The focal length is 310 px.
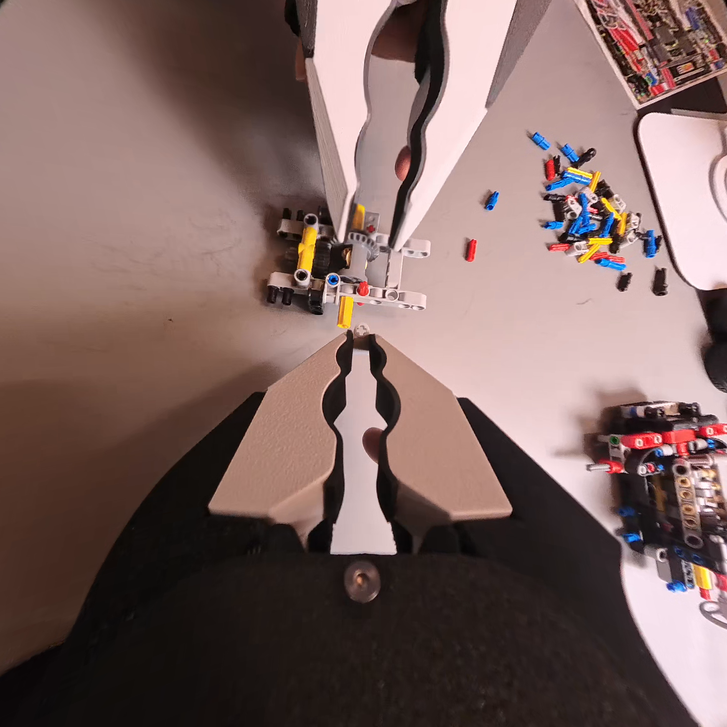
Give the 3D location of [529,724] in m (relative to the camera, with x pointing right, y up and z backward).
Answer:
(0.020, -0.043, -0.037)

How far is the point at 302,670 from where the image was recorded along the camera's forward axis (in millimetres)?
41

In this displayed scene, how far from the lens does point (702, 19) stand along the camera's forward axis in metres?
0.333

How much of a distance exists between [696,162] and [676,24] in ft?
0.554

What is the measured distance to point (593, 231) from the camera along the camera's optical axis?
0.240 m

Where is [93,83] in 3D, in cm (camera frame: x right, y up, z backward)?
(-14.7, 15.2, -16.9)

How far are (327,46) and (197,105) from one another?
0.396 ft

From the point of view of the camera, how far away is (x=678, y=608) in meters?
0.209

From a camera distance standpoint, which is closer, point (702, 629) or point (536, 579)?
point (536, 579)

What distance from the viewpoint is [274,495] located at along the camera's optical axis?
0.066 metres

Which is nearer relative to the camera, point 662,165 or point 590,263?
point 590,263

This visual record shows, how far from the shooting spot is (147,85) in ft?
0.578

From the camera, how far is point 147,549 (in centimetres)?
5.7

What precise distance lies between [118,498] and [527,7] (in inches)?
10.06

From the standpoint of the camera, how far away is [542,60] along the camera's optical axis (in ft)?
0.857

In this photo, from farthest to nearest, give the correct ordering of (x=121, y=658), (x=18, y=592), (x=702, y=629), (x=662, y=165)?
(x=662, y=165), (x=702, y=629), (x=18, y=592), (x=121, y=658)

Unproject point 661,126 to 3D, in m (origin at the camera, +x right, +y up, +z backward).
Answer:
(0.271, 0.216, -0.281)

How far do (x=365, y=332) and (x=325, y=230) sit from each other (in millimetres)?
65

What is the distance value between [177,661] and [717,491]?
295 millimetres

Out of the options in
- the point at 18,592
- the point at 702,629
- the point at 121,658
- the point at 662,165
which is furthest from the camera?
the point at 662,165

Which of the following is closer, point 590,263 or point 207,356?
point 207,356

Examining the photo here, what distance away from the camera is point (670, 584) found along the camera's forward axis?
0.614 ft

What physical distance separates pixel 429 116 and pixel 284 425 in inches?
5.04
